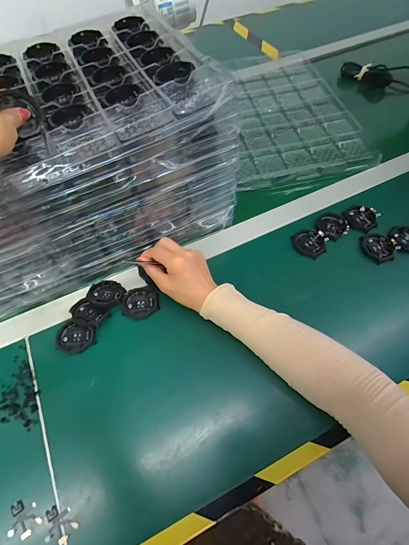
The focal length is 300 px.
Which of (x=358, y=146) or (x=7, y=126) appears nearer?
(x=7, y=126)

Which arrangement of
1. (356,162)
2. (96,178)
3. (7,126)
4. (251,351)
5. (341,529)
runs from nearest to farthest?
1. (7,126)
2. (96,178)
3. (251,351)
4. (356,162)
5. (341,529)

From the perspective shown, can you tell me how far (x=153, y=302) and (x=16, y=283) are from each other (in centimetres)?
19.0

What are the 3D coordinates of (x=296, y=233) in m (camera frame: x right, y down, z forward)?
(0.155, -0.065, 0.497)

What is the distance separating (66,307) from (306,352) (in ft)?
1.103

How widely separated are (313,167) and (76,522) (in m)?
0.650

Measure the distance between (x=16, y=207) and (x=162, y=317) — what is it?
0.735 ft

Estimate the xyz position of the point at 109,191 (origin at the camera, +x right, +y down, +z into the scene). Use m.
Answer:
(-0.119, -0.101, 0.369)

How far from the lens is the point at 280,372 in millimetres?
369

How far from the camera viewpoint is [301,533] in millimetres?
911

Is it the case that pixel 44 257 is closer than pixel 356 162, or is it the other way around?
pixel 44 257

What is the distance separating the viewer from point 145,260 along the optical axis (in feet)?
1.358

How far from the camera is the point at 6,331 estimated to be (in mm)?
432

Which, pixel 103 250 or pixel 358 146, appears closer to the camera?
pixel 103 250

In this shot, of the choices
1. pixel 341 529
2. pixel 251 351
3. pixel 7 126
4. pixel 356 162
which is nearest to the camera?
pixel 7 126

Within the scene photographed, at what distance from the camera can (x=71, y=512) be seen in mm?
321

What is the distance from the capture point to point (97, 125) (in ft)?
1.158

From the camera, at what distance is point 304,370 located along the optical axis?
350mm

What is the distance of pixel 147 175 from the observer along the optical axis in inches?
14.36

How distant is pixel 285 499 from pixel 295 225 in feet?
3.069

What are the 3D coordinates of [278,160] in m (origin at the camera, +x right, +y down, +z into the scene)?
(0.152, -0.230, 0.607)

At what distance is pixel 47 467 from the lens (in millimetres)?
342

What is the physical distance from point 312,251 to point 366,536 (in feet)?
3.215
